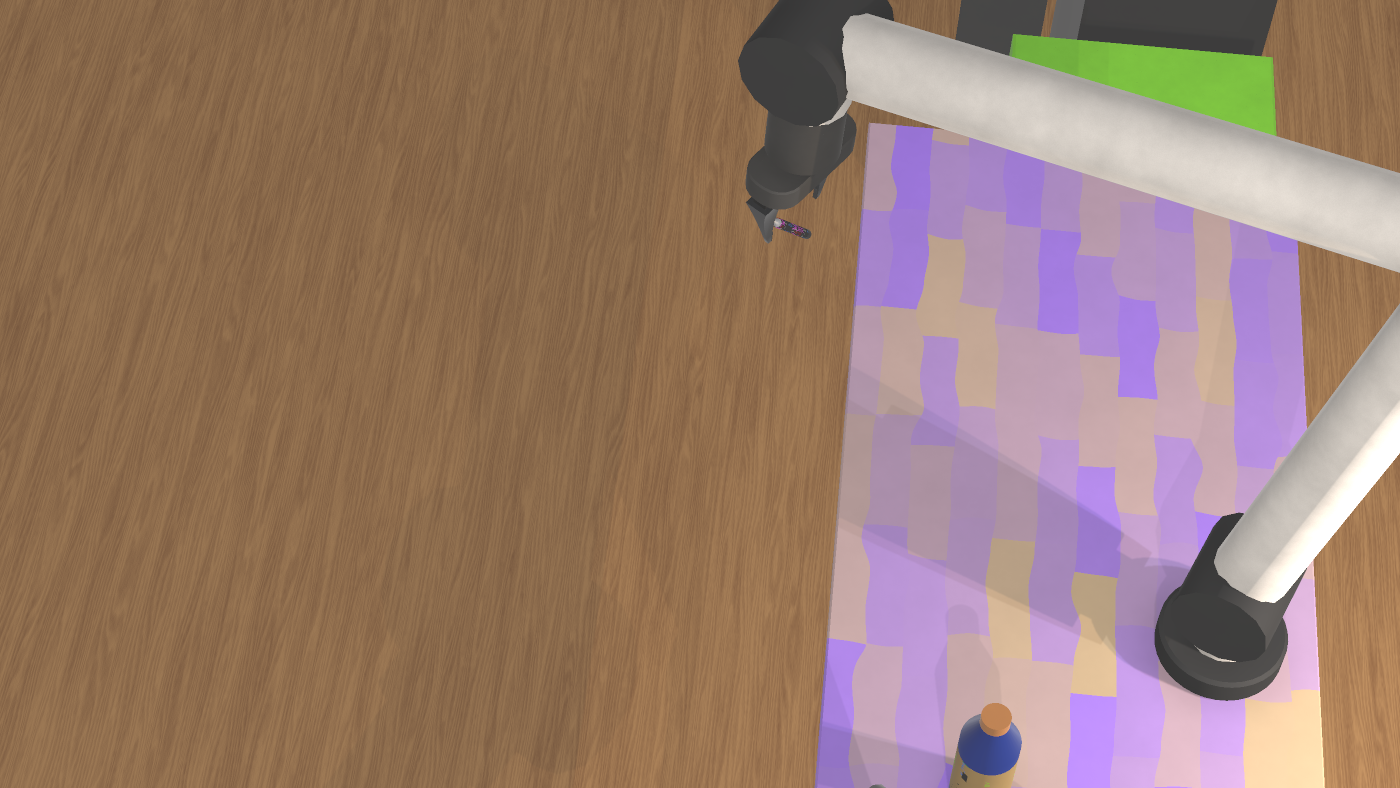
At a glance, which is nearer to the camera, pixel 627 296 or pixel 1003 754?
pixel 1003 754

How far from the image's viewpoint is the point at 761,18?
4.181 m

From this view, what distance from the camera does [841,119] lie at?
245.4 centimetres

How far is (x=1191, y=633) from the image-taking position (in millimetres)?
2677

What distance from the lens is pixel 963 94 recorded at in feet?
7.556

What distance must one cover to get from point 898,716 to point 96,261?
1.668 metres

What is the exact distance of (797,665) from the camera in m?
3.470

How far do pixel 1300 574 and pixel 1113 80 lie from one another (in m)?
1.119

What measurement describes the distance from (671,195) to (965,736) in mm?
1560

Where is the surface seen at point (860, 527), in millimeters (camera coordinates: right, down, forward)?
(176, 146, 2849)

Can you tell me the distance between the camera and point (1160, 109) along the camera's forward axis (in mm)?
2249

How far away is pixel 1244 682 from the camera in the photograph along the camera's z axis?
2.706m

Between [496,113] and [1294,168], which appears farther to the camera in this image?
[496,113]

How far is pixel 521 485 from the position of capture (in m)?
3.630

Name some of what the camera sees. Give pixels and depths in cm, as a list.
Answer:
- bottle [987,750]: 254.6 cm

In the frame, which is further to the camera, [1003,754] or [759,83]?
[1003,754]

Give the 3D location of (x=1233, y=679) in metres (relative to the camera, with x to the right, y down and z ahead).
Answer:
(0.554, 0.297, 2.706)

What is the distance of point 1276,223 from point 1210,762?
712mm
